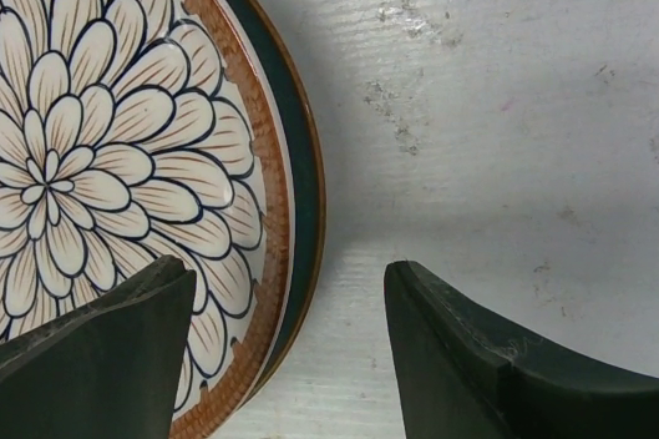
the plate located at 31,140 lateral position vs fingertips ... left 3.7 inches
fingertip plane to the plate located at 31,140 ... 2.4 inches
